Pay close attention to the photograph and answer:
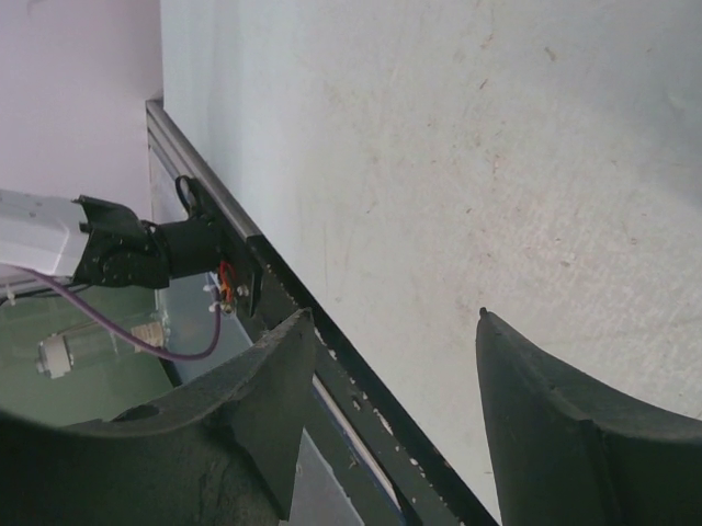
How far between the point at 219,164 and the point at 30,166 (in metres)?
0.36

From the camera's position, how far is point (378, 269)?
1.066 ft

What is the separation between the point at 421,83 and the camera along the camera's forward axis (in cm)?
25.6

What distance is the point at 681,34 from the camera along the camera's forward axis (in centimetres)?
14.8

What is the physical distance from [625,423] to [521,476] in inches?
1.46

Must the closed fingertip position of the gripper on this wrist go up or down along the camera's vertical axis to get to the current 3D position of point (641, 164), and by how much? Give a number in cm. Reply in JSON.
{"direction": "up", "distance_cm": 5.4}

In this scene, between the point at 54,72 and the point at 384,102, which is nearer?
the point at 384,102

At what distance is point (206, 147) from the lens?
56.1 cm

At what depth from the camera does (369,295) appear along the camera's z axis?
342 mm

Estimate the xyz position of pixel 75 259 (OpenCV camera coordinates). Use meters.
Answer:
(-0.243, -0.003, 0.444)

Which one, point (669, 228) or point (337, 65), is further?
point (337, 65)

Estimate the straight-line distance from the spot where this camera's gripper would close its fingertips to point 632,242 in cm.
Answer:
10.4

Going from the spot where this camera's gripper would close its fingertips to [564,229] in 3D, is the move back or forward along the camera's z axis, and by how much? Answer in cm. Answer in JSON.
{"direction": "forward", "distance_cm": 5.1}

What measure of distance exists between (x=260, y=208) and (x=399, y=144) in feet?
0.73

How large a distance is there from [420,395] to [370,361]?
0.06 m

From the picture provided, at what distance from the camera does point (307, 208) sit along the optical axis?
0.39 metres

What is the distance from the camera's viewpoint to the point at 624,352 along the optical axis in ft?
0.61

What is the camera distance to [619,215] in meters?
0.18

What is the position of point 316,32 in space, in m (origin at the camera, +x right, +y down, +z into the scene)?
(-0.023, -0.160, 0.330)

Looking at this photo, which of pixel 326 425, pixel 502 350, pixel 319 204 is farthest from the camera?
pixel 326 425

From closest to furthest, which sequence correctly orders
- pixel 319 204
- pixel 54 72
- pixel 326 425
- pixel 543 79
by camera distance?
pixel 543 79
pixel 319 204
pixel 326 425
pixel 54 72

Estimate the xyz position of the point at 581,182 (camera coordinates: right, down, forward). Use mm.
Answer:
(97, -34, 189)

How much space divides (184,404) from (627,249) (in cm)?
17.1

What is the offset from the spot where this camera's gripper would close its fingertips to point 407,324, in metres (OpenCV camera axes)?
(0.024, 0.024, 0.162)

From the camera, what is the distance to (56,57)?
0.65 meters

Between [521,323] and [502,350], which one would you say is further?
[521,323]

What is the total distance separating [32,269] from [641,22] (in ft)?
1.55
